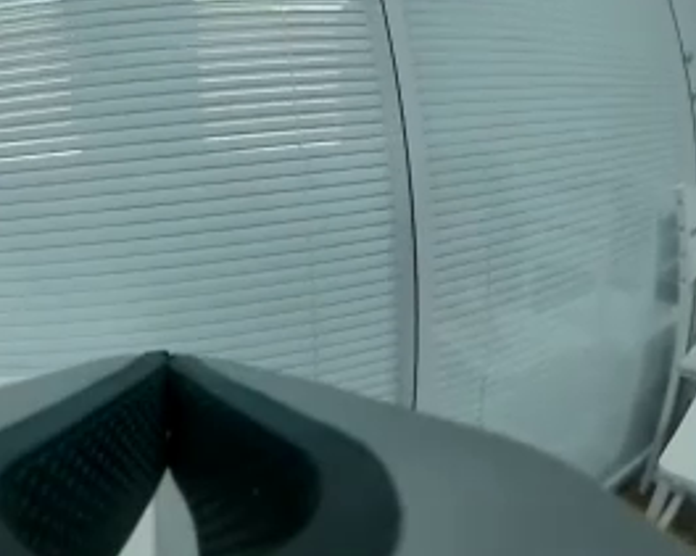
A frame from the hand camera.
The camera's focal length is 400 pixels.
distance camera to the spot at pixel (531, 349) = 0.82 meters
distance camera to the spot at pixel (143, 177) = 0.46 meters
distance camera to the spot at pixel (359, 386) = 0.69 meters
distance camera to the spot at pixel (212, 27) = 0.45 meters
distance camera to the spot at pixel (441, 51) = 0.61 meters
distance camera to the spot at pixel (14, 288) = 0.42 meters
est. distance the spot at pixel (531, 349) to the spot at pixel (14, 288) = 0.89 meters
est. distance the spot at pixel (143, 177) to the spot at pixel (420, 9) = 0.51 meters
